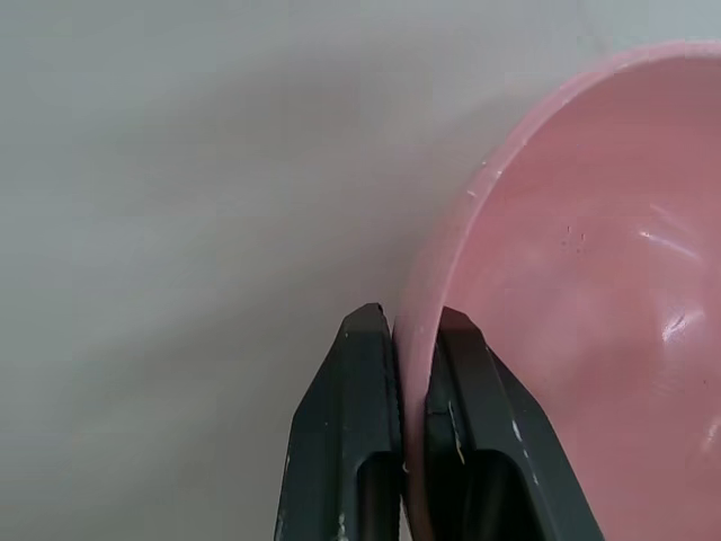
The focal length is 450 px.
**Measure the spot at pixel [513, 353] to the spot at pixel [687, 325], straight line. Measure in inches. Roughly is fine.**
Best guess: 2 in.

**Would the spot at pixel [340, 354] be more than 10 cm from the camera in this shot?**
nope

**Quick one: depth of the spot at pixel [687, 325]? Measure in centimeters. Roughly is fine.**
It's about 13 cm away.

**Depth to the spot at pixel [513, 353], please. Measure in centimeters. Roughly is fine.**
I'd say 12 cm.

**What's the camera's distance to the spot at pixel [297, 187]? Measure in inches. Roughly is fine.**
It's about 5 in away.

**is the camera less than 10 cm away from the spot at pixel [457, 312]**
yep

